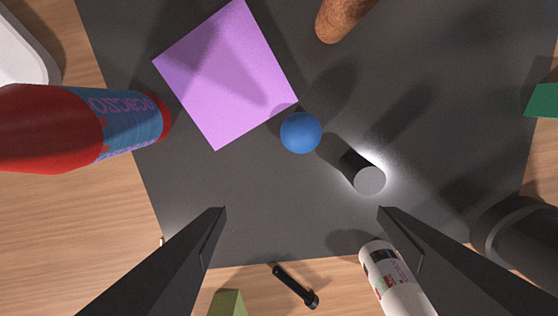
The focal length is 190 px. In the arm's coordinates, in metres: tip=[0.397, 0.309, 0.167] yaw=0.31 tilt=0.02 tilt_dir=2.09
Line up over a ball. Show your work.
Ball: pixel (301, 132)
Spot straight below the gripper: (291, 153)
Error right in the image ≈ 0.006 m
Error up in the image ≈ 0.029 m
Image right, in the arm's axes = (cos(yaw), sin(yaw)) = (cos(0.31), sin(0.31)) = (0.952, 0.305)
Image up, in the arm's axes = (-sin(yaw), cos(yaw)) = (-0.305, 0.952)
Move = error right × image right + error up × image up = 0.006 × (0.952, 0.305) + 0.029 × (-0.305, 0.952) = (-0.003, 0.029) m
Target = tip + move = (0.397, 0.309) + (-0.003, 0.029) = (0.394, 0.338) m
Length of the move = √((-0.003)² + 0.029²) = 0.029 m
Lined up before moving (within 0.02 m)? 0.029 ≥ 0.02, so no
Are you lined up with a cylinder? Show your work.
Cylinder: pixel (362, 174)
Spot straight below the gripper: (291, 153)
Error right in the image ≈ 0.058 m
Error up in the image ≈ -0.005 m
Image right, in the arm's axes = (cos(yaw), sin(yaw)) = (cos(0.31), sin(0.31)) = (0.952, 0.305)
Image up, in the arm's axes = (-sin(yaw), cos(yaw)) = (-0.305, 0.952)
Move = error right × image right + error up × image up = 0.058 × (0.952, 0.305) + (-0.005) × (-0.305, 0.952) = (0.057, 0.013) m
Target = tip + move = (0.397, 0.309) + (0.057, 0.013) = (0.454, 0.322) m
Length of the move = √(0.057² + 0.013²) = 0.058 m
Lined up (within 0.02 m)? 0.058 ≥ 0.02, so no
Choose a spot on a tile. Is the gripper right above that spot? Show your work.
Tile: pixel (226, 75)
Spot straight below the gripper: (291, 153)
Error right in the image ≈ -0.063 m
Error up in the image ≈ 0.079 m
Image right, in the arm's axes = (cos(yaw), sin(yaw)) = (cos(0.31), sin(0.31)) = (0.952, 0.305)
Image up, in the arm's axes = (-sin(yaw), cos(yaw)) = (-0.305, 0.952)
Move = error right × image right + error up × image up = -0.063 × (0.952, 0.305) + 0.079 × (-0.305, 0.952) = (-0.084, 0.056) m
Target = tip + move = (0.397, 0.309) + (-0.084, 0.056) = (0.313, 0.365) m
Length of the move = √((-0.084)² + 0.056²) = 0.101 m
Lined up (within 0.02 m)? 0.101 ≥ 0.02, so no
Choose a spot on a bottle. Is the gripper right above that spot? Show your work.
Bottle: pixel (74, 126)
Spot straight below the gripper: (291, 153)
Error right in the image ≈ -0.129 m
Error up in the image ≈ 0.042 m
Image right, in the arm's axes = (cos(yaw), sin(yaw)) = (cos(0.31), sin(0.31)) = (0.952, 0.305)
Image up, in the arm's axes = (-sin(yaw), cos(yaw)) = (-0.305, 0.952)
Move = error right × image right + error up × image up = -0.129 × (0.952, 0.305) + 0.042 × (-0.305, 0.952) = (-0.136, 0.001) m
Target = tip + move = (0.397, 0.309) + (-0.136, 0.001) = (0.261, 0.310) m
Length of the move = √((-0.136)² + 0.001²) = 0.136 m
Lined up (within 0.02 m)? 0.136 ≥ 0.02, so no
